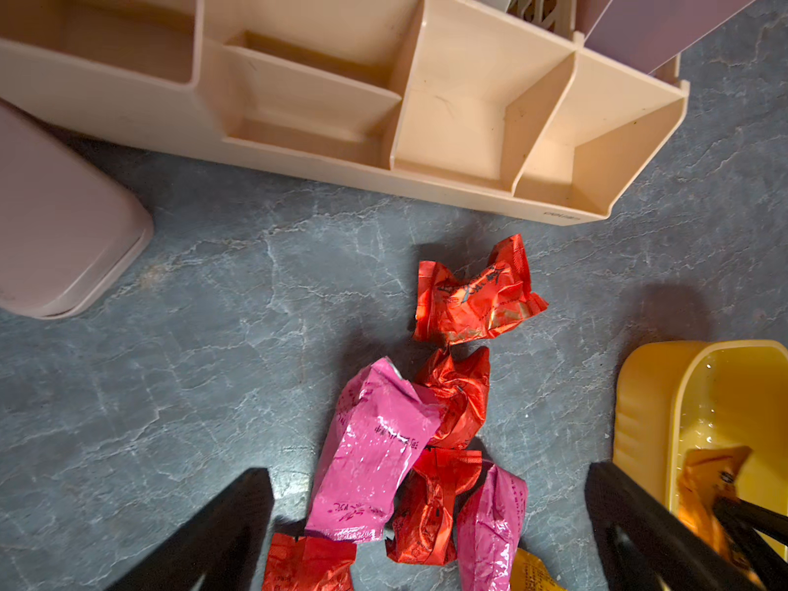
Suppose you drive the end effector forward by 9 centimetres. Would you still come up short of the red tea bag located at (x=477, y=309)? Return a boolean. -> True
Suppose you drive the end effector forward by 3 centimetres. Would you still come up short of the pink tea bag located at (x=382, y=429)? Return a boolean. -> True
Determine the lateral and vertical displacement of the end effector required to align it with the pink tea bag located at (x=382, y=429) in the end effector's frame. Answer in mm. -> Left: 26 millimetres; down: 57 millimetres.
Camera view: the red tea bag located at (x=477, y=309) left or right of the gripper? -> Right.
